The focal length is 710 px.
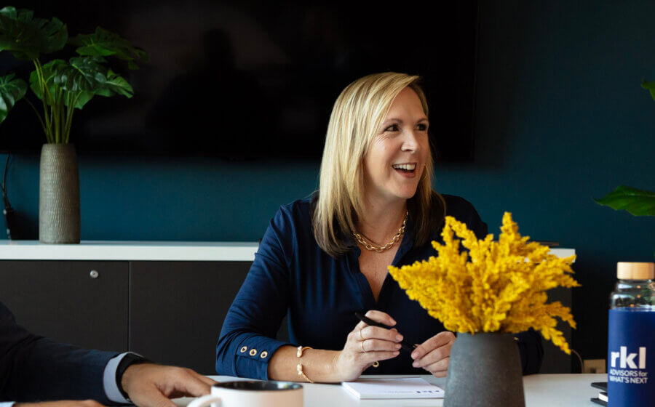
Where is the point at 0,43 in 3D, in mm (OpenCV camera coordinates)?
(-1082, -528, 2344)

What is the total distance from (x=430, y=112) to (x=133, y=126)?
1.23 m

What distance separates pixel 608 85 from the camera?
3.14m

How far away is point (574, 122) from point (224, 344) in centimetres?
222

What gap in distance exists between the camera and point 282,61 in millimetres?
2924

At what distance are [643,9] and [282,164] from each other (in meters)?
1.74

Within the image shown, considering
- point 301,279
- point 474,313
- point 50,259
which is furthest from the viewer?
point 50,259

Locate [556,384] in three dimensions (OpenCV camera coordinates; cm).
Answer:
(39, 31, 121)

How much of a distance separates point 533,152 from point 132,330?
1.84 metres

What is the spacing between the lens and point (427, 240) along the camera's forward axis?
1.71m

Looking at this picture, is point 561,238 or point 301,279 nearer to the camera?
point 301,279

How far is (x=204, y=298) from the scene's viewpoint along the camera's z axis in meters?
2.50

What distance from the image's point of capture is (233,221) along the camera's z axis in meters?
3.00

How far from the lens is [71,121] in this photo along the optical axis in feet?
9.12

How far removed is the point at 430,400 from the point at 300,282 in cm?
63

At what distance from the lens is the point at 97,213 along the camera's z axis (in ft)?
9.66

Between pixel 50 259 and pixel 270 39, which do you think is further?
pixel 270 39

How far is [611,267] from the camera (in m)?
3.15

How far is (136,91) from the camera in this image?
2.86m

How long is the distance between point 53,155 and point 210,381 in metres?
1.72

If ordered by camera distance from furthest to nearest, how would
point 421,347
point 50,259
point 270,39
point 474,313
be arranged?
point 270,39 → point 50,259 → point 421,347 → point 474,313

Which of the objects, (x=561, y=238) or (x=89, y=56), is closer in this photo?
(x=89, y=56)

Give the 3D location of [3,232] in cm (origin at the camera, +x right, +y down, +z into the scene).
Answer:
(-133, 12, 291)
